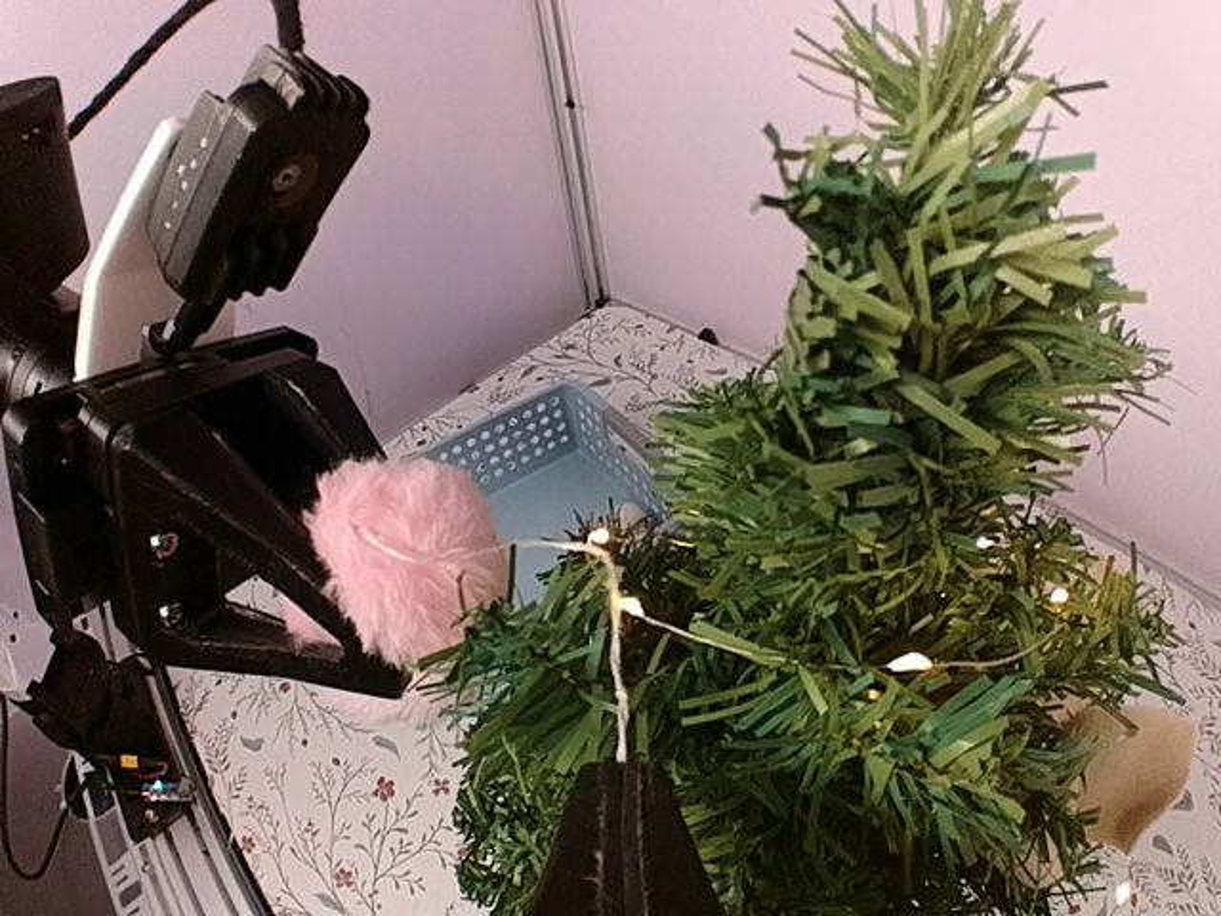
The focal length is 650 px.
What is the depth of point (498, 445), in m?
0.608
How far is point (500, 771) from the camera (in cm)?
11.9
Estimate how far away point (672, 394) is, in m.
0.711
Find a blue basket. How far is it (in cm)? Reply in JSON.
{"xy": [558, 457], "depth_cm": 65.1}
